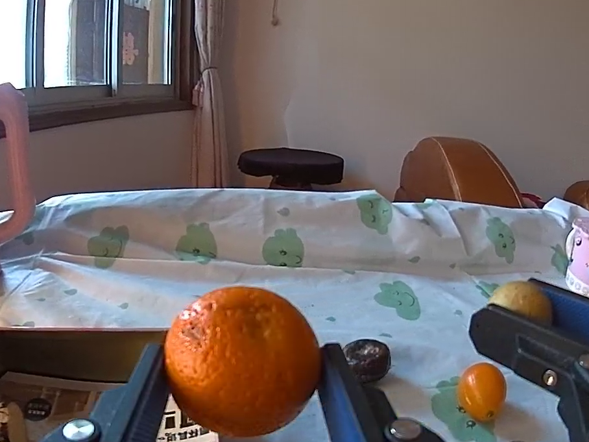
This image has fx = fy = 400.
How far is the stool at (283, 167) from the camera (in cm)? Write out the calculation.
Actual span ~ 57.8 cm
Edge pixels: (238, 165), (343, 171)
Apparent span = sqrt((343 - 238)**2 + (171 - 165)**2) = 105 px
Distance from the camera = focal length * actual span / apparent span = 400 * 57.8 / 105 = 220.2 cm
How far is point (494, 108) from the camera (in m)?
2.034
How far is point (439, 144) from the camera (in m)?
1.407
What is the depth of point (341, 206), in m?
0.454
